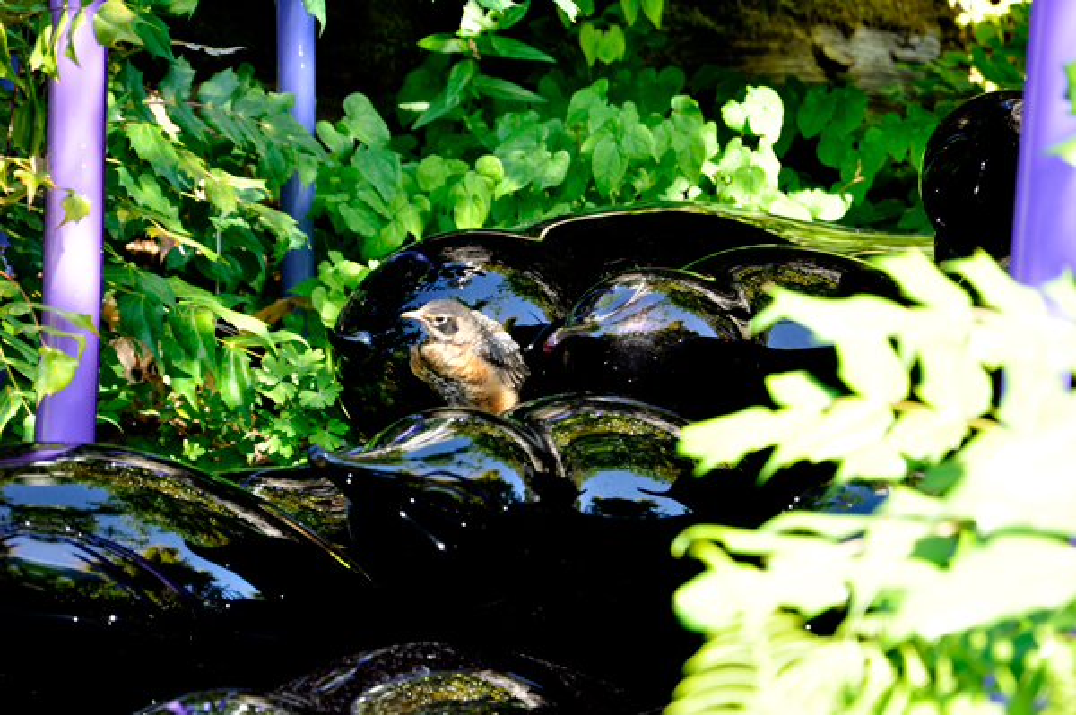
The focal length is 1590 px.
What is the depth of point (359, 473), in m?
1.273
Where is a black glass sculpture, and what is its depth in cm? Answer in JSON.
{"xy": [703, 328], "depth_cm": 155.4}
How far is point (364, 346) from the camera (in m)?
1.794
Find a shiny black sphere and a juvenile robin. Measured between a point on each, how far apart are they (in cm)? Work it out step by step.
Shiny black sphere: pixel (974, 176), depth ≈ 149.6 cm
Juvenile robin: pixel (467, 357), depth ≈ 173.3 cm
Offset in the image plane ≈ 51.7 cm
Depth offset = 173.3 - 149.6 = 23.7 cm
Straight-line distance = sqrt(offset in the image plane^2 + depth offset^2) = sqrt(51.7^2 + 23.7^2) = 56.9 cm
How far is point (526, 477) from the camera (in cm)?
131.0
